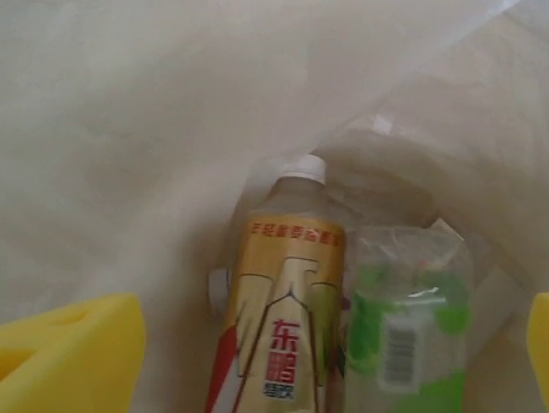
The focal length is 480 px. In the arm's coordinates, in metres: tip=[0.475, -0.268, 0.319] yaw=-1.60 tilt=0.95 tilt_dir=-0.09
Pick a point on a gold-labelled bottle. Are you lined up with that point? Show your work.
Gold-labelled bottle: pixel (281, 319)
Where the gripper would land, going straight down: (304, 365)
Gap right in the picture ≈ -0.014 m
Gap up in the picture ≈ 0.023 m
Picture right, in the arm's axes = (cos(yaw), sin(yaw)) = (cos(-1.60), sin(-1.60)) = (-0.029, -1.000)
Picture up, in the arm's axes = (-sin(yaw), cos(yaw)) = (1.000, -0.029)
Move = gap right × picture right + gap up × picture up = -0.014 × (-0.029, -1.000) + 0.023 × (1.000, -0.029) = (0.023, 0.013) m
Target = tip + move = (0.475, -0.268) + (0.023, 0.013) = (0.498, -0.255) m
Distance to move = √(0.023² + 0.013²) = 0.026 m
Lined up (within 0.02 m)? 0.026 ≥ 0.02, so no
